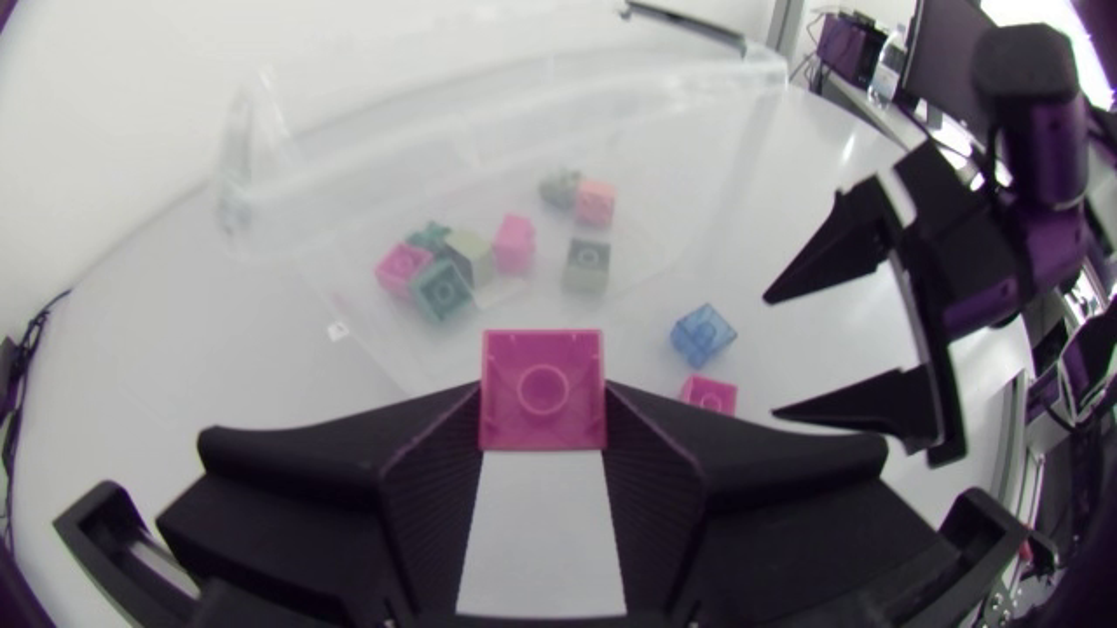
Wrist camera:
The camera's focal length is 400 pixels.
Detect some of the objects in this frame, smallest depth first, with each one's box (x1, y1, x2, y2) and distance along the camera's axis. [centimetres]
- teal toy block: [539, 169, 581, 211]; 14.7 cm
- blue translucent toy block: [670, 304, 737, 368]; 23.6 cm

